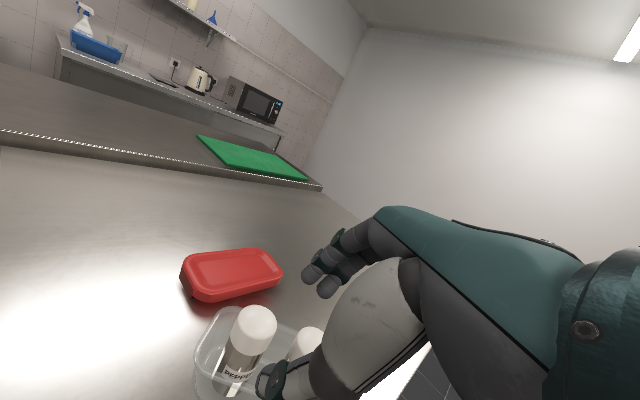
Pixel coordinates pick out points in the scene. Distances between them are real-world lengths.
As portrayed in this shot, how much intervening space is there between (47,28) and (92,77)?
2.219ft

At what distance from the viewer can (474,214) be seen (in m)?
2.647

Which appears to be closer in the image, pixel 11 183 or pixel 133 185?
pixel 11 183

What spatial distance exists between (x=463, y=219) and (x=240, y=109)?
8.734 feet

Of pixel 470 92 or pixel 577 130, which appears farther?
pixel 470 92

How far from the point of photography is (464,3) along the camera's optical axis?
7.481ft

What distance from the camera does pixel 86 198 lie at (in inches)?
17.93

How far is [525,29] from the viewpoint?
2230 mm

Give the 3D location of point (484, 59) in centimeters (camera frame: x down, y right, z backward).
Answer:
(-154.1, 180.5, -268.3)

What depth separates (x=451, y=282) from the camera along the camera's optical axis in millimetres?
63

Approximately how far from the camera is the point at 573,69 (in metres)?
2.242

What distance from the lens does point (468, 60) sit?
2.780 m

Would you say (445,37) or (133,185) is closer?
(133,185)

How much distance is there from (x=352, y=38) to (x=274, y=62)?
1371 mm

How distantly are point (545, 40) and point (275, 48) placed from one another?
2.693 metres

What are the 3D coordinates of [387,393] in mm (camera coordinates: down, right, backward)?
(291, 102, -368)

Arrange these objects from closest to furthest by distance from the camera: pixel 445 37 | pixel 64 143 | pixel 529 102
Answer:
pixel 64 143
pixel 529 102
pixel 445 37

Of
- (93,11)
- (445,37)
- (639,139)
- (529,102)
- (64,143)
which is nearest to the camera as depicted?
(64,143)

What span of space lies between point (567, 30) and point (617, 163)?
46.51 inches

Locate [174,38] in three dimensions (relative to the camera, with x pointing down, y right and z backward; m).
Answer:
(-1.476, -1.330, -2.235)

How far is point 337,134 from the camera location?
3.857 metres

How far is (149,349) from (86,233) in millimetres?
234

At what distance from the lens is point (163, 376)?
26.3cm
